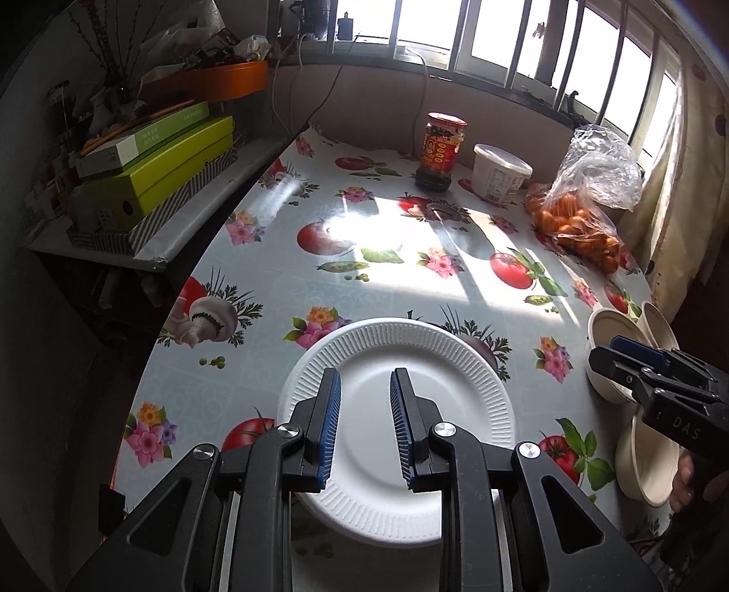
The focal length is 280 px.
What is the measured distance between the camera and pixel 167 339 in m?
0.21

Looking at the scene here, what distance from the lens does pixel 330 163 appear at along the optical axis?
0.48 meters

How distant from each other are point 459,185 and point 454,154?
0.346ft

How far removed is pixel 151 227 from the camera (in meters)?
0.31

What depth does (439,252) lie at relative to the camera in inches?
13.28

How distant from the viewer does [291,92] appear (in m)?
0.51

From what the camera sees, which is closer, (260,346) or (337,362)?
(337,362)

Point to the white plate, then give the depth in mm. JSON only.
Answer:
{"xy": [367, 431], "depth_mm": 192}

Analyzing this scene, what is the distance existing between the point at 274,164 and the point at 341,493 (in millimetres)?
433

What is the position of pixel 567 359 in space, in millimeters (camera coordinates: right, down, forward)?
(233, 61, 250)

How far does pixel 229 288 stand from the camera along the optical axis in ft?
0.88

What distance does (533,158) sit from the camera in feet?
1.76

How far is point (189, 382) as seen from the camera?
199 mm

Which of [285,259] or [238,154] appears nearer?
[285,259]

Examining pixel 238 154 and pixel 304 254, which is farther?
pixel 238 154

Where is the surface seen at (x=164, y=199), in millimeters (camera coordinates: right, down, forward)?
(-297, -159, 321)

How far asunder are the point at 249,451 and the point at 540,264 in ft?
1.40

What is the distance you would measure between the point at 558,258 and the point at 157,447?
56.9cm
